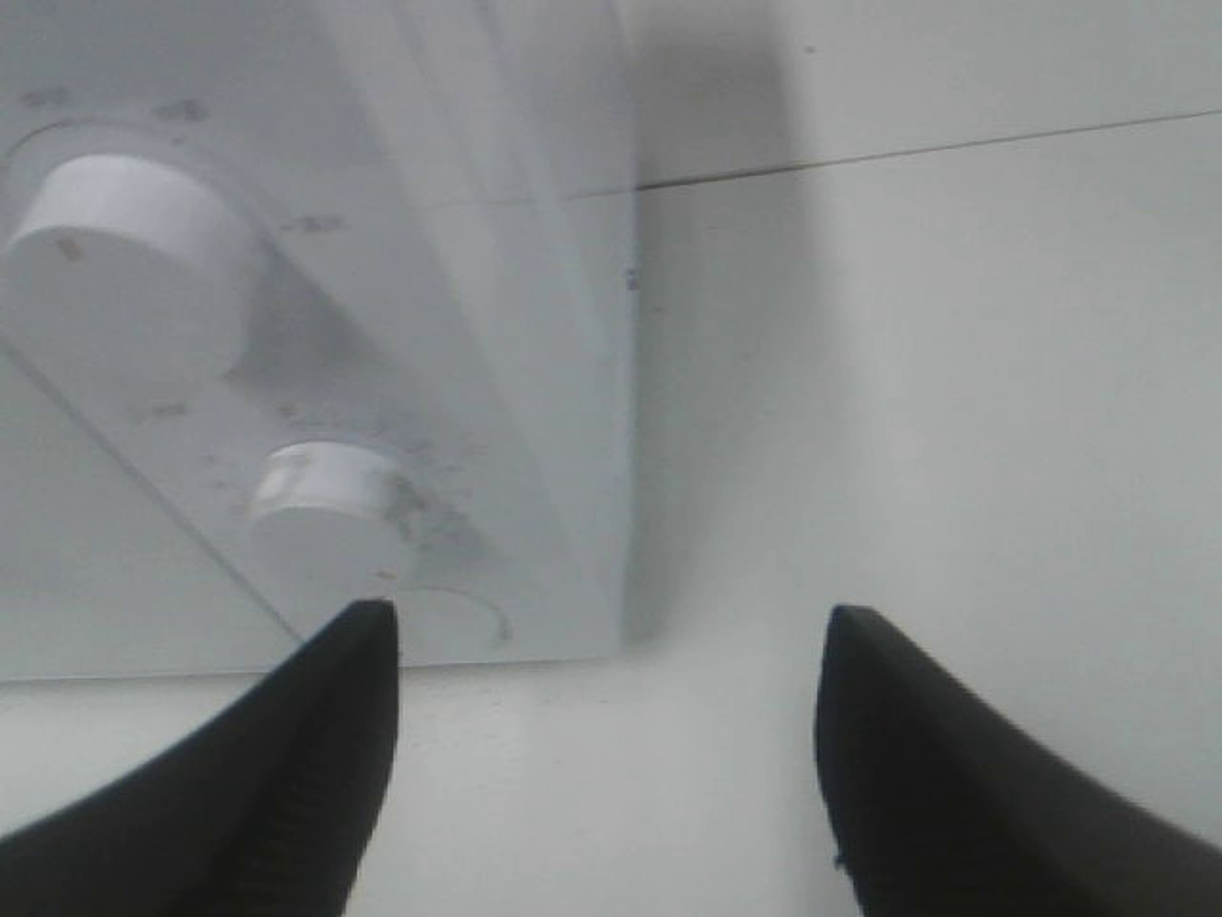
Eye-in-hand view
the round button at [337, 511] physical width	0.033 metres
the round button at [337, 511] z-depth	0.189 metres
